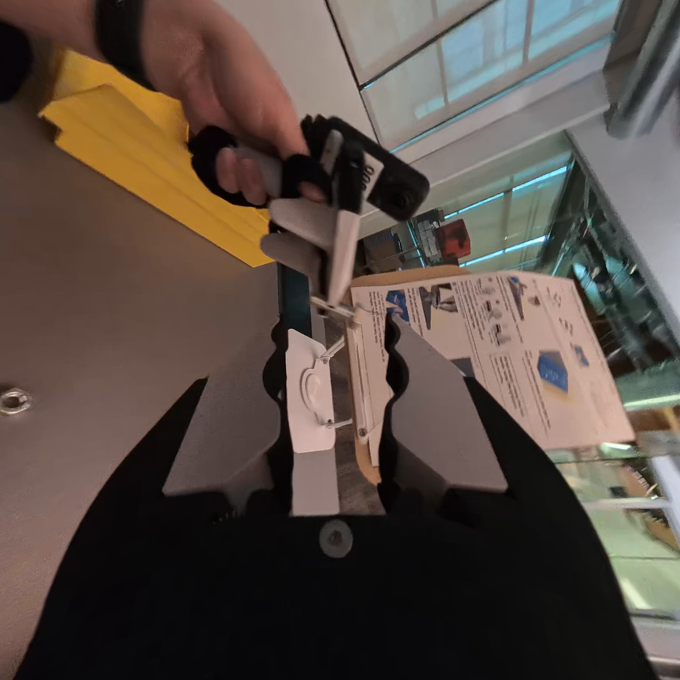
**Range to pixel (589, 245)?**
3512 millimeters.

**Where along the depth axis is pixel (580, 334), counting from the camera?**
487 millimeters.

**Camera-to-pixel (127, 48) range?**
172 millimeters.

**What's the depth to pixel (616, 410)?**
449 millimeters.

**Tell me how far into the scene pixel (368, 377) sits, measured from the camera.**
436 millimeters.

**What's the range from the camera to pixel (20, 182)?**
237 millimeters.

**how far away is pixel (653, 143) from the camera in this shot**
2361 millimeters.

